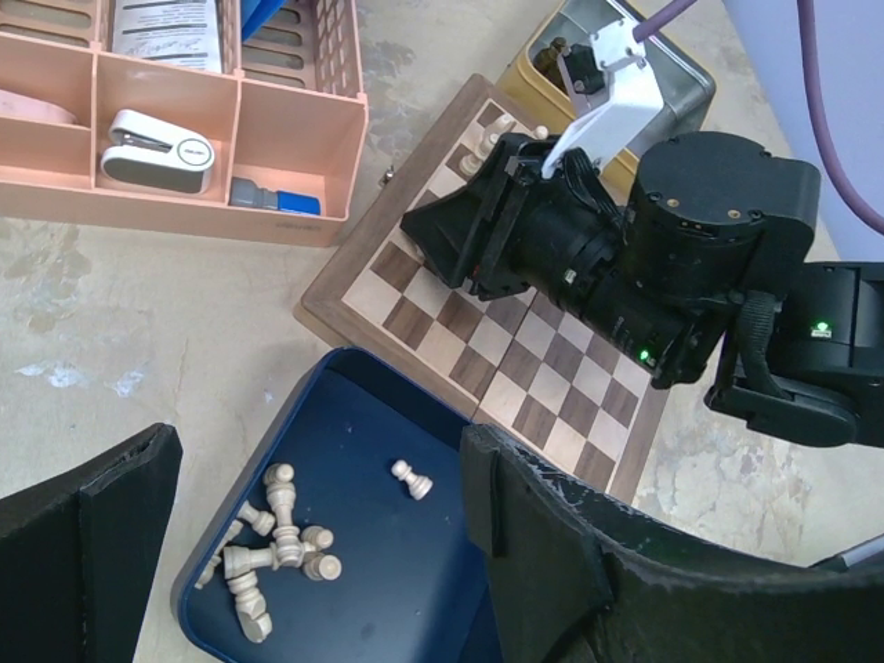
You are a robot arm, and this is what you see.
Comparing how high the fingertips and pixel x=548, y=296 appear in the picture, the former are lower.
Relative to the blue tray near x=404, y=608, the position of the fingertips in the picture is higher.
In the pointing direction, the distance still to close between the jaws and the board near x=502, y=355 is 0.203 metres.
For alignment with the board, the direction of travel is right.
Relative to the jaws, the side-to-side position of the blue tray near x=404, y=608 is 0.037 metres to the right.
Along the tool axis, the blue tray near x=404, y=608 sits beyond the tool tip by 0.046 metres.
